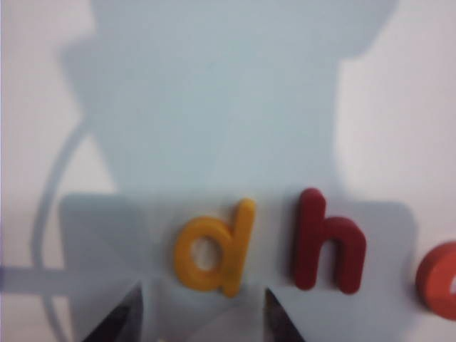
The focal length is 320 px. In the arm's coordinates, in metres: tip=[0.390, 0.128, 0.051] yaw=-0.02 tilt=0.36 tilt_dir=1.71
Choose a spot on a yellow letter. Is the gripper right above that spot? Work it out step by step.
Yellow letter: at (225, 276)
Where the gripper would land: (206, 278)
Offset right in the image ≈ 0.006 m
Offset up in the image ≈ 0.001 m
Image right, in the arm's axes = (cos(yaw), sin(yaw)) = (cos(-0.02), sin(-0.02)) = (1.000, -0.020)
Image up, in the arm's axes = (-sin(yaw), cos(yaw)) = (0.020, 1.000)
Move = offset right * image right + offset up * image up = 0.006 * (1.000, -0.020) + 0.001 * (0.020, 1.000) = (0.006, 0.001) m
Goal = tip + move = (0.390, 0.128) + (0.006, 0.001) = (0.396, 0.129) m
Distance to move = sqrt(0.006^2 + 0.001^2) = 0.006 m
Lined up (within 0.02 m)? 0.006 < 0.02, so yes
